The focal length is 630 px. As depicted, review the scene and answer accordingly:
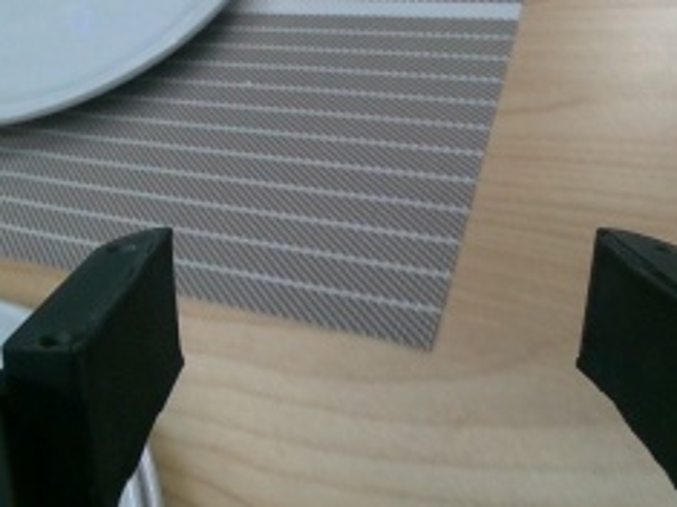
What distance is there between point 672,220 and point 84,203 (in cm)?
20.9

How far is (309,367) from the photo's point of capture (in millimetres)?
186

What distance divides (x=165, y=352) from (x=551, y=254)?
0.435 feet

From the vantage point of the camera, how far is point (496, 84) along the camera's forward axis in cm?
23.5

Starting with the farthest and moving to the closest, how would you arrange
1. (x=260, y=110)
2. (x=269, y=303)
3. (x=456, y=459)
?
(x=260, y=110) > (x=269, y=303) > (x=456, y=459)

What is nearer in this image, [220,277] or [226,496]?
[226,496]

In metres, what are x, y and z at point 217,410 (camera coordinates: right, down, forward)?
(-0.035, 0.046, 0.184)

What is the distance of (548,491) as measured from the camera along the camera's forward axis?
0.155 meters

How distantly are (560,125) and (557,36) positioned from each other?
1.92 inches

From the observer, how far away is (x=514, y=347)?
17.6 cm

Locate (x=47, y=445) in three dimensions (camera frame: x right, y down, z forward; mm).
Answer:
(-33, 22, 70)

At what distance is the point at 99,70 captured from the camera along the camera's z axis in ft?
0.929

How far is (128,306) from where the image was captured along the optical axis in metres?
0.080

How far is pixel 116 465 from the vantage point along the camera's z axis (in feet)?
0.253

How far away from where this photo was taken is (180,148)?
251mm

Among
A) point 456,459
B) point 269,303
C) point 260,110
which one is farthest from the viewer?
point 260,110

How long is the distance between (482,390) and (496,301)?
28 mm

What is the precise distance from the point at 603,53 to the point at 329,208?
0.119 meters

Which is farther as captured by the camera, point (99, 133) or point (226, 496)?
point (99, 133)

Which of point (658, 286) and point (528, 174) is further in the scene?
point (528, 174)

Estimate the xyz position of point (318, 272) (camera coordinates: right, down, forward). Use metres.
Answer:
(-0.007, 0.006, 0.203)

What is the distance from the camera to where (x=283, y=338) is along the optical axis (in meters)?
0.193

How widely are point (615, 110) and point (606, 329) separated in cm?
14.5
